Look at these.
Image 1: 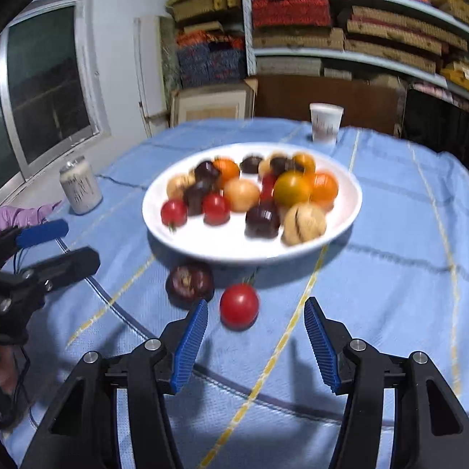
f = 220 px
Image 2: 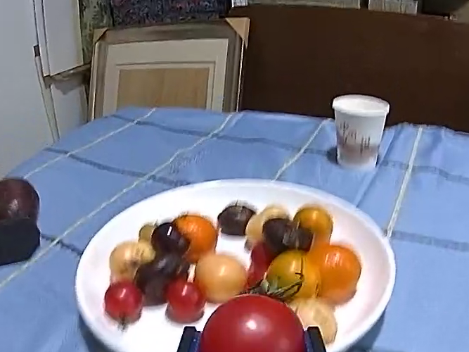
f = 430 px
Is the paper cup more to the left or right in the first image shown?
right
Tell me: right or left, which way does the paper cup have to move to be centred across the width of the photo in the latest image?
left
